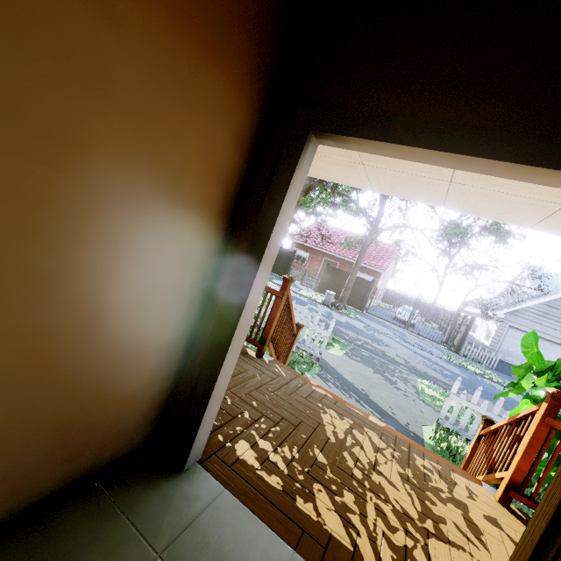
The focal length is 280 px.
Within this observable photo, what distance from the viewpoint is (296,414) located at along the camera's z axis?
2795 mm

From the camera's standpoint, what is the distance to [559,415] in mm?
3410

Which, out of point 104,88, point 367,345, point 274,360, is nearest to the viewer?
point 104,88

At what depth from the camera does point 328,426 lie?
279cm

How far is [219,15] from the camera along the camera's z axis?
43.4 inches

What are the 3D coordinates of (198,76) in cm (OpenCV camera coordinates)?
(-33, -82, 112)

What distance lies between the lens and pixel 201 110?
1190 millimetres

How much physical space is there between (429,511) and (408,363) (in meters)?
10.1

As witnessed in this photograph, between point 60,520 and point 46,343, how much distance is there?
0.89 meters

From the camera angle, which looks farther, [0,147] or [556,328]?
[556,328]

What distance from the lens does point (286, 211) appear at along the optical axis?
1.59m

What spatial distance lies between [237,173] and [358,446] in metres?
2.62

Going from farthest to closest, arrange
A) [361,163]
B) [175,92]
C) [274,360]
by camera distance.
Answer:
[274,360]
[361,163]
[175,92]

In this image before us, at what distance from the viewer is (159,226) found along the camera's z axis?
123 centimetres

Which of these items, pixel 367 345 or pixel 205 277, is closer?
pixel 205 277

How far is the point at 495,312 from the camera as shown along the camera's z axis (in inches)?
773

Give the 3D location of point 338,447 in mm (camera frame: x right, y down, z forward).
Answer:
(524, 1502, 2523)

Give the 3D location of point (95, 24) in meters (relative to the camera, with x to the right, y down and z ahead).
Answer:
(-0.53, -0.73, 0.80)

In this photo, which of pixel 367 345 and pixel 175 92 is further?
pixel 367 345

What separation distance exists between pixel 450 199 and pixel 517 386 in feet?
8.05

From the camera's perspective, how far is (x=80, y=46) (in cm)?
79

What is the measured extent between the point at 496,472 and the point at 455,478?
0.55 m

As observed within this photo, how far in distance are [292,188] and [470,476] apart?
351 cm
